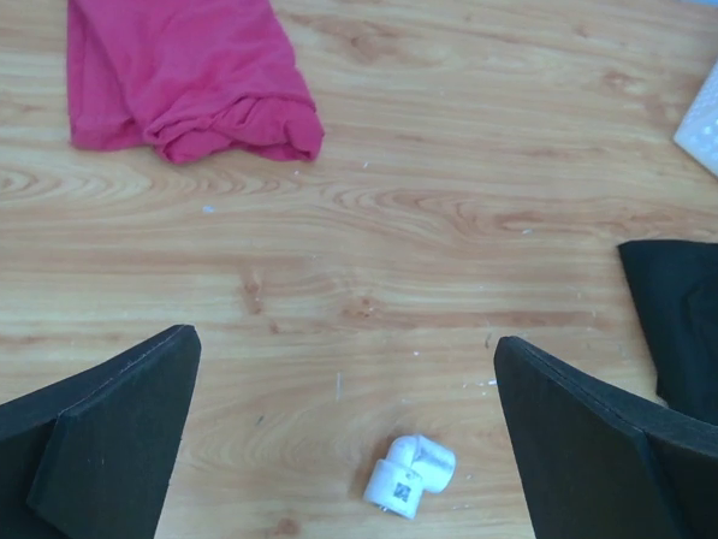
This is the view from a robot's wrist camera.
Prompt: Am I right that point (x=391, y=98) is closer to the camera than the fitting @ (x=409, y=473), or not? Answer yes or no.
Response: no

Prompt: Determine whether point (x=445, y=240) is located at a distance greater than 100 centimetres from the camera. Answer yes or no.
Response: no

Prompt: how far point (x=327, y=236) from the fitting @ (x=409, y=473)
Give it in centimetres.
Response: 19.7 centimetres

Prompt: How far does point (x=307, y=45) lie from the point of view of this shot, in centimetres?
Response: 50.4 centimetres

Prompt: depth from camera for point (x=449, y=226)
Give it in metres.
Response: 0.473 metres

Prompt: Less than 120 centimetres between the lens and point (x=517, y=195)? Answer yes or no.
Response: yes

